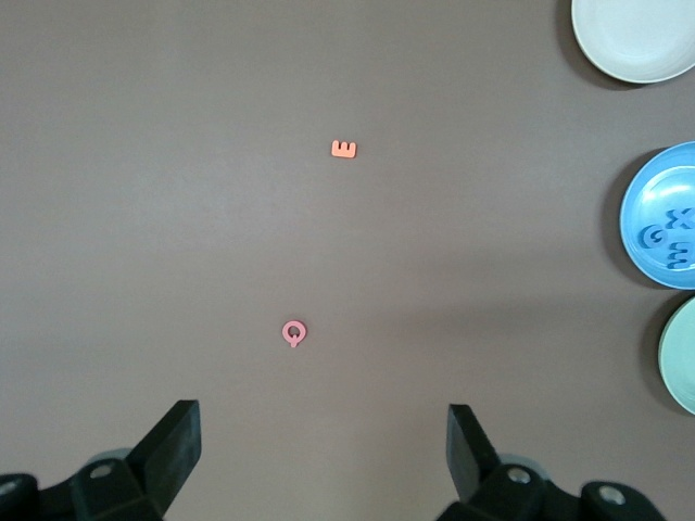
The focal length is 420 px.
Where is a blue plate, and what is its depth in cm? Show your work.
Location: (657, 212)
Edge pixels: (657, 155), (657, 281)
Size in the image = 281 − 155 = 126 px
True size ≈ 16.9 cm
Depth = focal length × true size / size in the image = 420 × 16.9 / 126 = 56.3 cm
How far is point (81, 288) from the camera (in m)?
0.61
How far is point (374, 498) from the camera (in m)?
0.64
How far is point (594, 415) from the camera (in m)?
0.61
